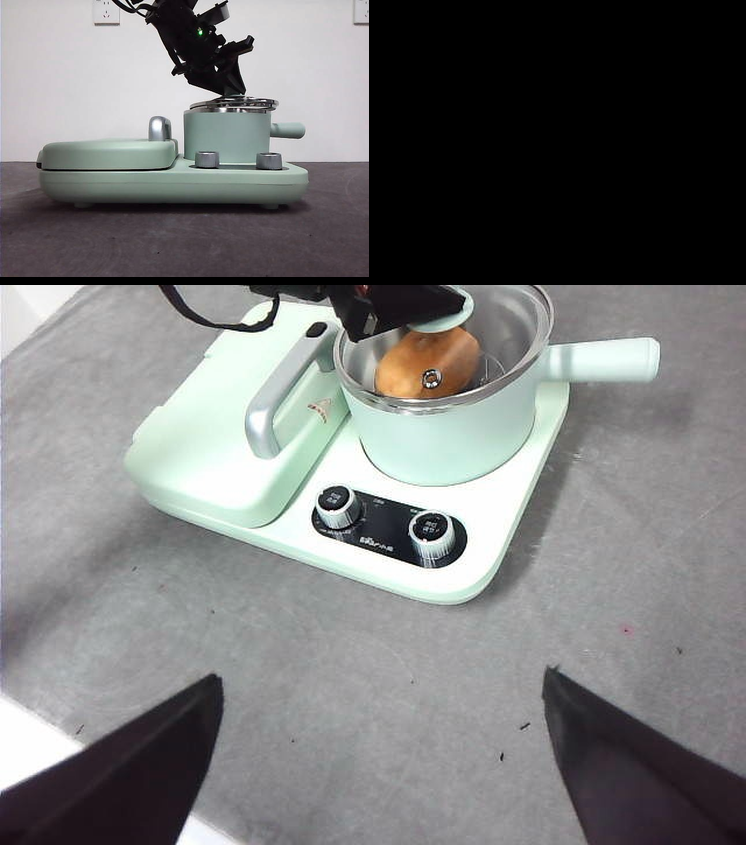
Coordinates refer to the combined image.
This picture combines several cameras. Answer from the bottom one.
Tell me how much farther the gripper must advance to line up with the tan-orange potato @ (x=428, y=363).
=> roughly 310 mm
left/right distance from the fingertips to the tan-orange potato @ (x=428, y=363)
=> right by 33 mm
vertical offset of the tan-orange potato @ (x=428, y=363) from the tool axis in the gripper's own frame?
=> up by 69 mm
